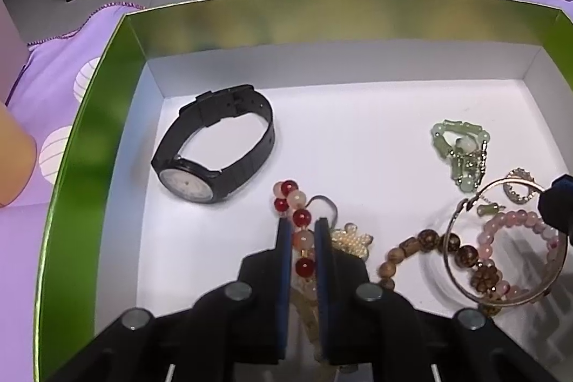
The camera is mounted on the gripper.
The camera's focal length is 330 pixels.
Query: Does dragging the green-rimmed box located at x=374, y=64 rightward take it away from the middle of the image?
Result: yes
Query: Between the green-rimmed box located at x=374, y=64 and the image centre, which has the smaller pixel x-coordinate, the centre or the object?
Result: the centre
